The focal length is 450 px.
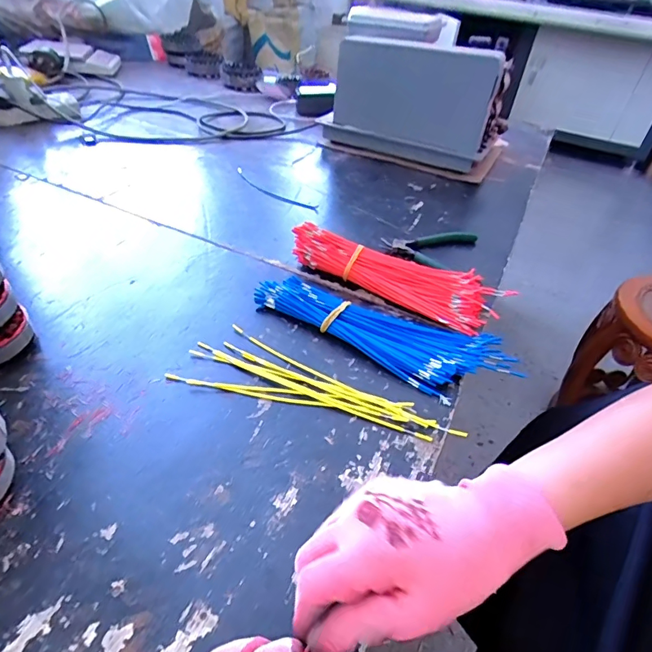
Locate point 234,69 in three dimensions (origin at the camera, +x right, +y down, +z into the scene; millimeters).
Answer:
(-255, -715, 1242)

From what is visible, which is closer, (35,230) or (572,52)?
(35,230)

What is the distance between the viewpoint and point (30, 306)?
503mm

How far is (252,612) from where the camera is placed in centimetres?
28.9

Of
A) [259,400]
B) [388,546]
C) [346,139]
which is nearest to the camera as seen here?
[388,546]

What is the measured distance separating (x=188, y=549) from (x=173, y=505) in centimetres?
3.6

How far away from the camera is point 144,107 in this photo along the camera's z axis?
3.345 feet

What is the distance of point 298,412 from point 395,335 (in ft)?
0.45

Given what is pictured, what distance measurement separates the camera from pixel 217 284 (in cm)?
55.0

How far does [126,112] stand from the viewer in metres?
1.00

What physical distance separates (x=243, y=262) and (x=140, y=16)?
127.8cm

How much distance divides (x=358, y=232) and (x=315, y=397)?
13.58 inches

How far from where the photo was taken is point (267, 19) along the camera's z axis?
6.693 ft

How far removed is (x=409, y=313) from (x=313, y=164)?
0.47 meters

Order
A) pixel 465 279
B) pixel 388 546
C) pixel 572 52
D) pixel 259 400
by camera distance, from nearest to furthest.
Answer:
pixel 388 546, pixel 259 400, pixel 465 279, pixel 572 52

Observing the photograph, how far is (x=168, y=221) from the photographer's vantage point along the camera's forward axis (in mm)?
655

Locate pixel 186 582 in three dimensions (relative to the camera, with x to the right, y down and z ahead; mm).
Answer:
(-94, 173, 300)

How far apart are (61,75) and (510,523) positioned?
1356 mm

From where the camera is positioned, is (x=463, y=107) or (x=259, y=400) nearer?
(x=259, y=400)

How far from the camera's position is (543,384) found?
4.071ft

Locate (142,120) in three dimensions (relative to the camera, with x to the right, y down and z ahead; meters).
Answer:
(-0.399, -0.446, 0.971)

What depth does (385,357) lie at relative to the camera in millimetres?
460

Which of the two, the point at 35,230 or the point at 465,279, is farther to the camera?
the point at 35,230
